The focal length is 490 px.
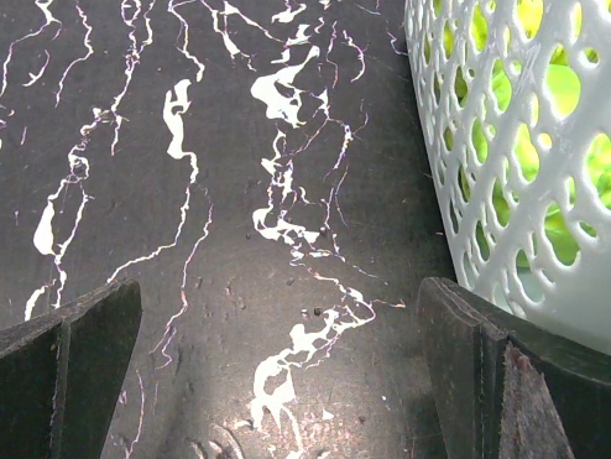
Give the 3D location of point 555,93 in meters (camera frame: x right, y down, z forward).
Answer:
(0.051, -0.028, 0.099)

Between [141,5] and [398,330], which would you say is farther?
[141,5]

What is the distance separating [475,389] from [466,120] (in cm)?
8.8

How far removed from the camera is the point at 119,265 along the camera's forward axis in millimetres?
209

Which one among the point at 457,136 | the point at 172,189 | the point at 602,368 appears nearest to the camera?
the point at 602,368

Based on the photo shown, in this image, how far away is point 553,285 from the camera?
0.104m

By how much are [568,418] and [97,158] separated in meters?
0.226

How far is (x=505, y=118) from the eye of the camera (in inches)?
4.95

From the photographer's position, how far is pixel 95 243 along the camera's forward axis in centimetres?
21.4

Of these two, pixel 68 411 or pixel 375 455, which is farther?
pixel 375 455

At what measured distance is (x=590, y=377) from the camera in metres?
0.069

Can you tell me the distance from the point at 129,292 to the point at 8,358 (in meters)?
0.055

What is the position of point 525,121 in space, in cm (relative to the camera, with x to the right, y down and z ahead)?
(5.2, -2.5, 11.4)

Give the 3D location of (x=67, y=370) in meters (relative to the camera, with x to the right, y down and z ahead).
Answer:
(-0.049, 0.029, 0.099)

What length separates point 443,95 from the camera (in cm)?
18.3

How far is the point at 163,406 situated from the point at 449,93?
15.5 centimetres

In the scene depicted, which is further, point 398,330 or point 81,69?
point 81,69

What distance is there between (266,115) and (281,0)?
9.0 centimetres

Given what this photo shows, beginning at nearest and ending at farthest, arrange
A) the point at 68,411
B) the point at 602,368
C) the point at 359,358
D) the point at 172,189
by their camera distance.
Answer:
the point at 602,368 < the point at 68,411 < the point at 359,358 < the point at 172,189

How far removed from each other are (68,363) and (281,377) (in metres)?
0.099

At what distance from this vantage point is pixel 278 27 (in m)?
0.280

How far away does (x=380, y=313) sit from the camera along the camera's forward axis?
19.7cm

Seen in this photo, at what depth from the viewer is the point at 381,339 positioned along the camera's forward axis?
0.630 feet
